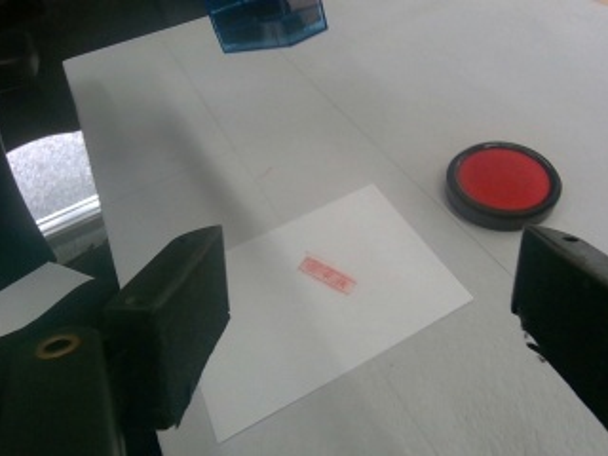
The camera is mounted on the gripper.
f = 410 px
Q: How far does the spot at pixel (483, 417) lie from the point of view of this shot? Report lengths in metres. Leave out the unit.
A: 0.181
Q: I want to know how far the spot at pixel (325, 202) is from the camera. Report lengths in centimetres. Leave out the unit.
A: 27.9
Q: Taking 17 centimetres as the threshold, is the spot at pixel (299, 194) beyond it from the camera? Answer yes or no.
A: Yes
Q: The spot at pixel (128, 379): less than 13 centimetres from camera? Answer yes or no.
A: Yes
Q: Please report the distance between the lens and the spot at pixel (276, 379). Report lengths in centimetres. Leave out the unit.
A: 20.9
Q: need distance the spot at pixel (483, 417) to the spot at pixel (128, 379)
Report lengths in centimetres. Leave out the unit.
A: 16.8
